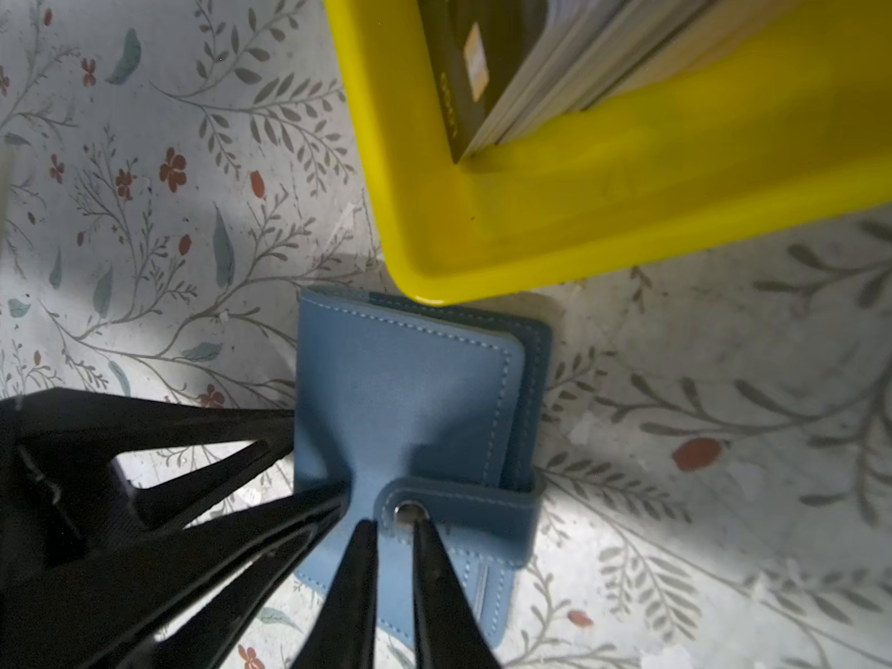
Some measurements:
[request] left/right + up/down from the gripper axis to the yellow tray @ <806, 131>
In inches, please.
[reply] 3.2 inches right / 3.4 inches up.
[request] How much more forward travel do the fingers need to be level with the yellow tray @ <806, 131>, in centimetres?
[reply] 2.3 centimetres.
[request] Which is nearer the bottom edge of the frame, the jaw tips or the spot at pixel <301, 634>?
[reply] The spot at pixel <301, 634>.
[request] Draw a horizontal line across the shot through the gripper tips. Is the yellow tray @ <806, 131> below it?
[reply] No.
